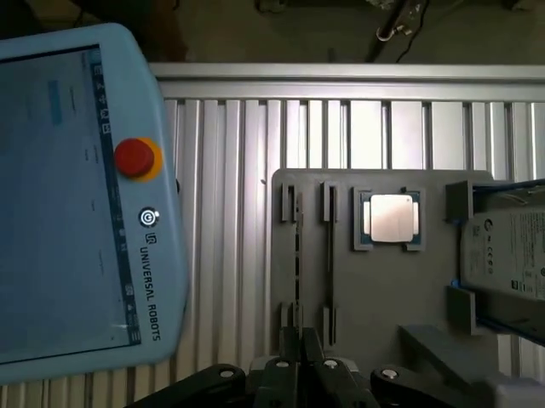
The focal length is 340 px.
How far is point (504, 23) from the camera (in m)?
1.192
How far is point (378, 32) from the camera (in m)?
0.508
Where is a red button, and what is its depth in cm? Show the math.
Pixel: (133, 155)
Edges: (114, 158), (153, 158)
Apparent span = 153 - 114 = 39 px
Actual span ≈ 2.9 cm
Distance from the camera = focal length * actual span / apparent span = 340 * 2.9 / 39 = 25.3 cm
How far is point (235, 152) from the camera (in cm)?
32.4
